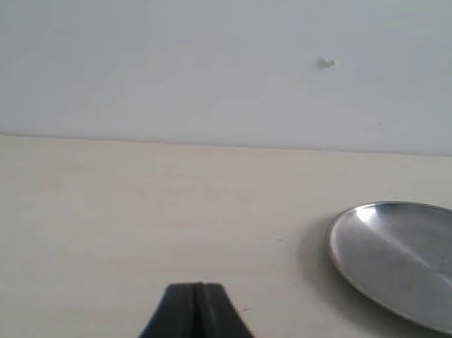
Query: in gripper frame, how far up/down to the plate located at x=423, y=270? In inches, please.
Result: The gripper should go 6.3 in down.
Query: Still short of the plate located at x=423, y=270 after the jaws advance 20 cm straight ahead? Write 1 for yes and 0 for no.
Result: 1
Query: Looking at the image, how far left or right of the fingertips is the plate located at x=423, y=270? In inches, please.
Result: 8.4 in to the right or so.
